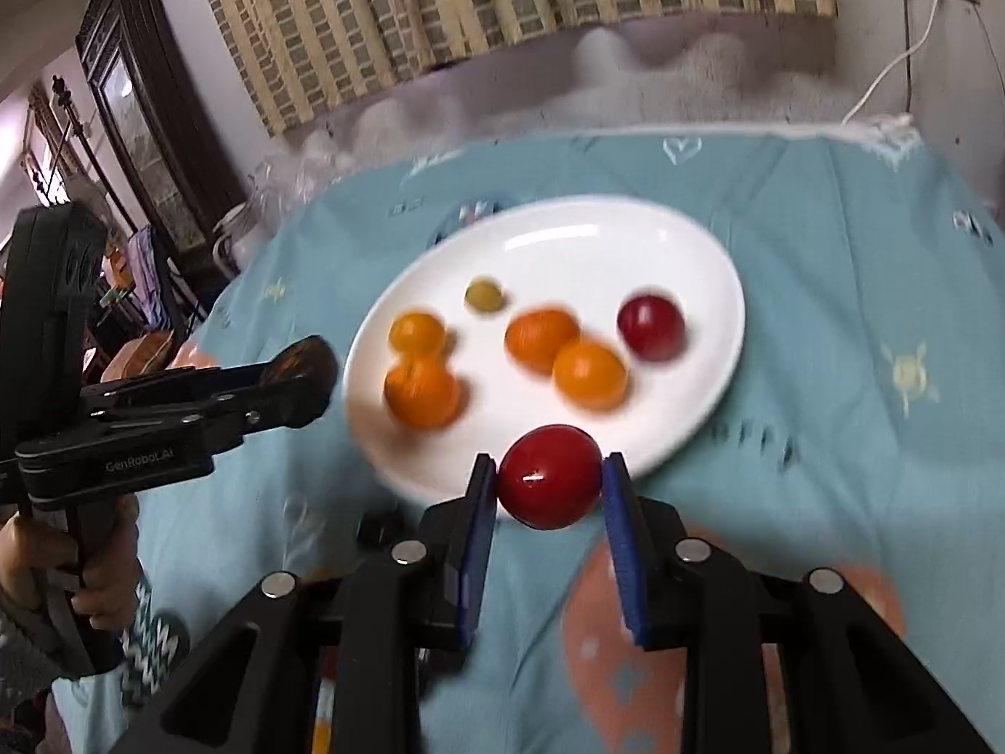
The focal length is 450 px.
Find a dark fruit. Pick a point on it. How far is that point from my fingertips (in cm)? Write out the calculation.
Where the fingertips would meet: pixel (556, 477), depth ≈ 12.9 cm
Dark fruit: pixel (551, 471), depth ≈ 11.8 cm
Forward = object depth - fingertip depth = 11.8 - 12.9 = -1.1 cm
Right of the fingertips ≈ -0.1 cm
Down from the fingertips ≈ -0.5 cm
Distance = sqrt(forward^2 + right^2 + down^2) = sqrt((-1.1)^2 + (-0.1)^2 + (-0.5)^2) = 1.2 cm
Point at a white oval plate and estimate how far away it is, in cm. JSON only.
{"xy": [584, 254], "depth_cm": 32.5}
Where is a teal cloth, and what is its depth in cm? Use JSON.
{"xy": [907, 356], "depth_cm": 19.3}
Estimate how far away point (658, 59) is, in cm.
76.5
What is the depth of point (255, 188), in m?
1.309
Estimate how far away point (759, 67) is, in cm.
70.7
